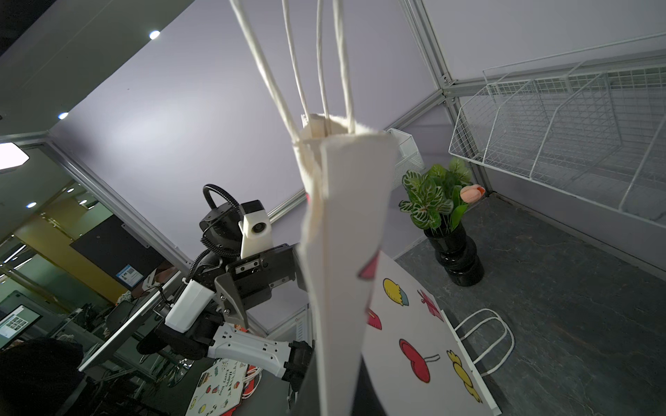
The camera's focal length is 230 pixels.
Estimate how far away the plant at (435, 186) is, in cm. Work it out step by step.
Physical size ≈ 15.0 cm
Edges: (429, 228), (439, 164)
Size in the image = √((439 − 429)² + (228 − 164)²) = 65 px
Distance = focal length × physical size / size in the image = 230 × 15.0 / 65 = 53.1 cm
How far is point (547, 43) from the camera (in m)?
0.39
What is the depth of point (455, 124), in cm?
75.7
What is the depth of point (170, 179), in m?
0.73
